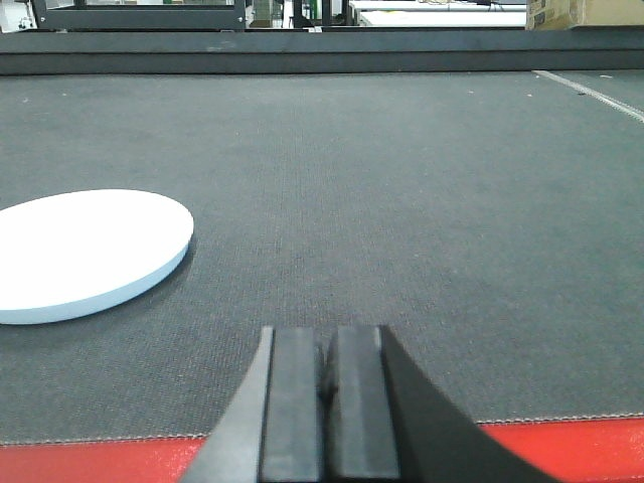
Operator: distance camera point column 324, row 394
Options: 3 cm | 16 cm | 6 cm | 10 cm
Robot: 10 cm
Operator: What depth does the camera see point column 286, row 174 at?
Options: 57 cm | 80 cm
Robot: 57 cm
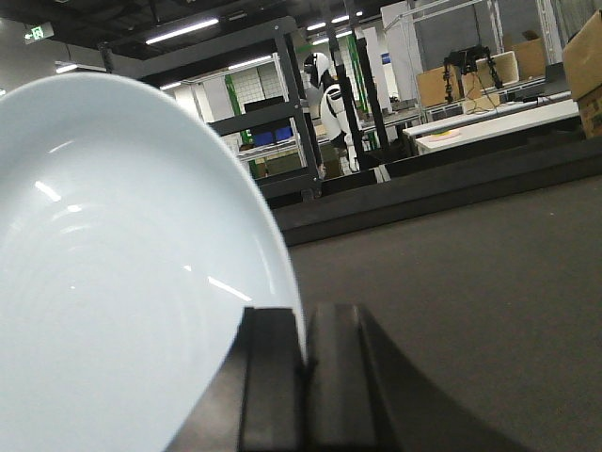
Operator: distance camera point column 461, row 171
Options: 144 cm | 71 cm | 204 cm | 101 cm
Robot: 101 cm
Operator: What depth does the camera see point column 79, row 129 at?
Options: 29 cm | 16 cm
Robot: 16 cm
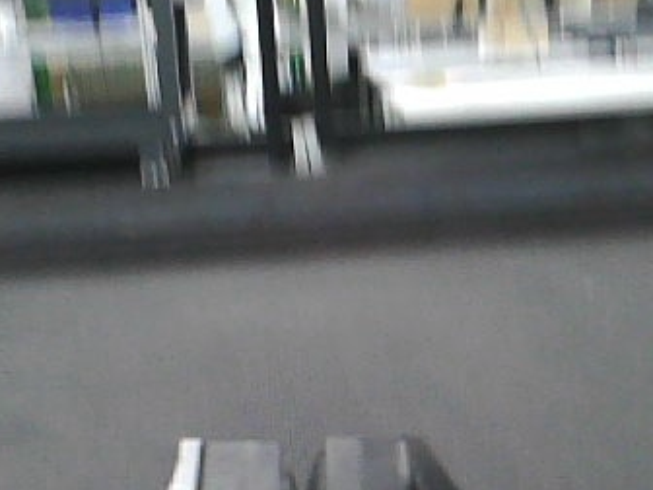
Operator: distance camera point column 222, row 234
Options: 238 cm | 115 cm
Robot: 115 cm
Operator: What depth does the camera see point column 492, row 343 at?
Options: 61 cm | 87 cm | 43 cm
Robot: 87 cm
